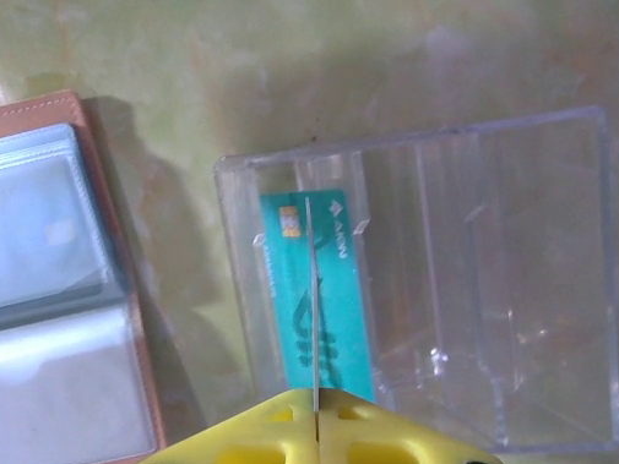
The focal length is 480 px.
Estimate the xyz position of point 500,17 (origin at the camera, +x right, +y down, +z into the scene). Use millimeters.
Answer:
(74, -83, 184)

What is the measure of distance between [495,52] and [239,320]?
0.15m

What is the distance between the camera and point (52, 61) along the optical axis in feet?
0.60

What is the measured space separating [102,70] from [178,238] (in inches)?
2.83

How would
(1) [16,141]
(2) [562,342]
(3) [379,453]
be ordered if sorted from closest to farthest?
(3) [379,453] → (1) [16,141] → (2) [562,342]

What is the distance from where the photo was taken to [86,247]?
18.1 centimetres

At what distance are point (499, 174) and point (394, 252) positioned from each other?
0.05 m

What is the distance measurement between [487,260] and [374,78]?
0.09m

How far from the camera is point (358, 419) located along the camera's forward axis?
0.256ft

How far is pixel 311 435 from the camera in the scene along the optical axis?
7.2 centimetres

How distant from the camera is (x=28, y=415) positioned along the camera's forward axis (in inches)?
7.47

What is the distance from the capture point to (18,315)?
18.5 cm

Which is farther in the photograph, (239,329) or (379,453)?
(239,329)

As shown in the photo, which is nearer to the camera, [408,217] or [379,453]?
[379,453]

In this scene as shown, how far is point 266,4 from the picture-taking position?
181 mm

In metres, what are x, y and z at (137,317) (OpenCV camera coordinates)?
(-0.070, 0.035, 0.194)

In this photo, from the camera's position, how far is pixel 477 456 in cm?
6.6

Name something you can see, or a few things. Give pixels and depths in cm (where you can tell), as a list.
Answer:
- thin credit card [313, 299]: 16.3 cm
- teal credit card [343, 310]: 15.9 cm
- clear plastic box [500, 299]
